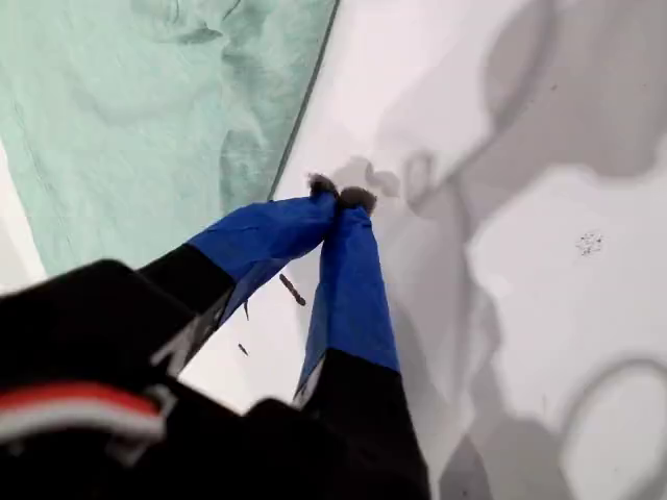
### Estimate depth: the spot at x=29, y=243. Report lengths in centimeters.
35.6 centimeters from the camera.

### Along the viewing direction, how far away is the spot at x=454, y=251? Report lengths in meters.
It's 0.169 meters away.

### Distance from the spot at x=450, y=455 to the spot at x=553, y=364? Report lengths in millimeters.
They're about 52 millimeters apart.

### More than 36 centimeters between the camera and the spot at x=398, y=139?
No

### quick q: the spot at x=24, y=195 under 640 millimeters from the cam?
Yes

